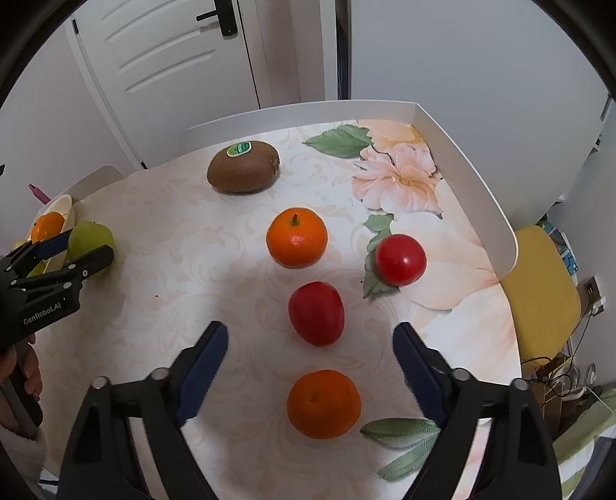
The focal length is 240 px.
Question: Set the gripper width for the red tomato seen at (315,306): how wide is it?
A. 29 mm B. 14 mm
Answer: A. 29 mm

Question: From this vantage point, how far off is the orange seen at (323,403)?
A. 91 mm B. 196 mm C. 42 mm
Answer: A. 91 mm

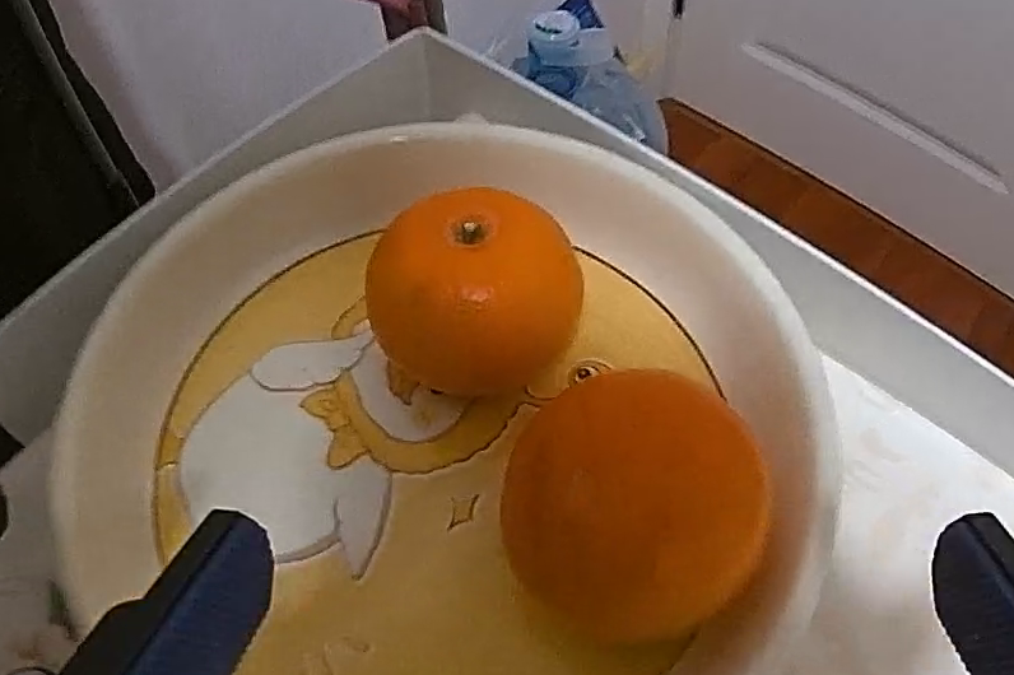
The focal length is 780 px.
Question: Set the gripper width for the orange seen at (635,507): how wide is it?
A. 98 mm B. 57 mm
Answer: B. 57 mm

Question: From this vantage point, how far off is the orange seen at (635,507)?
A. 151 mm B. 323 mm
Answer: A. 151 mm

